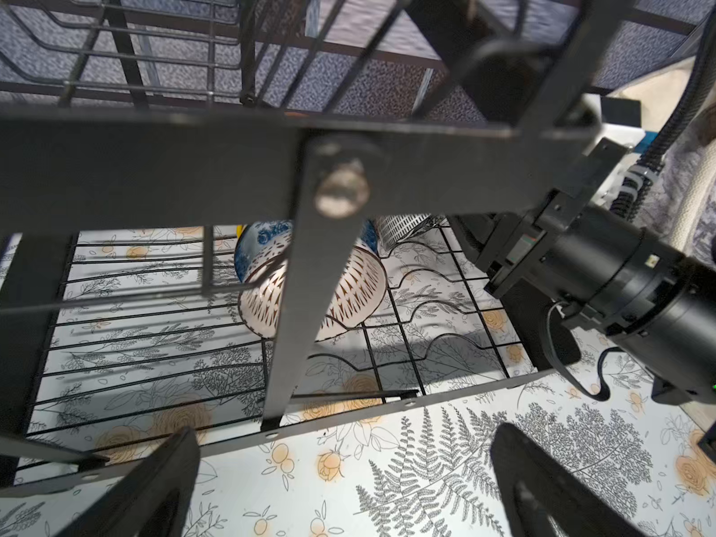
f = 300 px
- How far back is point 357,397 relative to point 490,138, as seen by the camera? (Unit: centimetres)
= 21.2
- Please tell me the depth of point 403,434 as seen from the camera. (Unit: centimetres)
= 25.8
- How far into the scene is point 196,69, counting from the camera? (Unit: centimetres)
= 34.7
